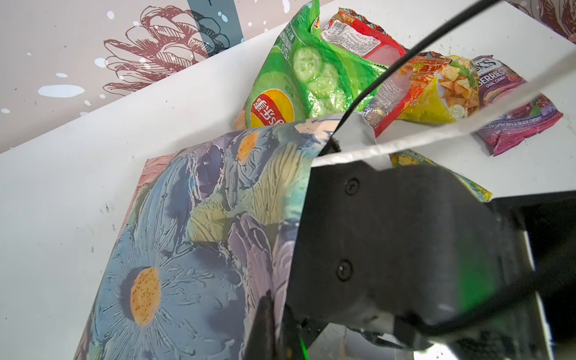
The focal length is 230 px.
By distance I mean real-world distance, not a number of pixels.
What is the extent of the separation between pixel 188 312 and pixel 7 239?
46.0 centimetres

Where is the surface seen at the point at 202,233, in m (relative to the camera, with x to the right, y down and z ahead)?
(-0.050, 0.029, 0.132)

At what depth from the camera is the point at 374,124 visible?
1.141 ft

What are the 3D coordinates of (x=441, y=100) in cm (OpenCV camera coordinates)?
(23.6, -11.6, 37.1)

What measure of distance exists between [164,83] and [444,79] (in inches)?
20.20

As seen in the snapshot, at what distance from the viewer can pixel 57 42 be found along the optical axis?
0.347 m

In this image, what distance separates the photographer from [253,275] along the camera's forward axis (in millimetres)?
103

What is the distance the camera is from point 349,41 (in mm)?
410

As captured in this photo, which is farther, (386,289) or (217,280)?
(217,280)

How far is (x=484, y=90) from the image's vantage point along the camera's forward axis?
38.7 cm

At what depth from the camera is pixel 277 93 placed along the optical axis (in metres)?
0.315

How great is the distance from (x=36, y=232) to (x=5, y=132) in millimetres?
213

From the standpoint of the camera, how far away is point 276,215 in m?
0.099

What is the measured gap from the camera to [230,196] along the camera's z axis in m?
0.126

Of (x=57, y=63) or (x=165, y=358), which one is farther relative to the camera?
(x=57, y=63)

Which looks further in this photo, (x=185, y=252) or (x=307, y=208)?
(x=185, y=252)

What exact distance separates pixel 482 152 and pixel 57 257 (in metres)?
0.676

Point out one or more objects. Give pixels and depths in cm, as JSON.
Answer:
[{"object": "paper bag", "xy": [194, 241], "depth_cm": 13.4}]
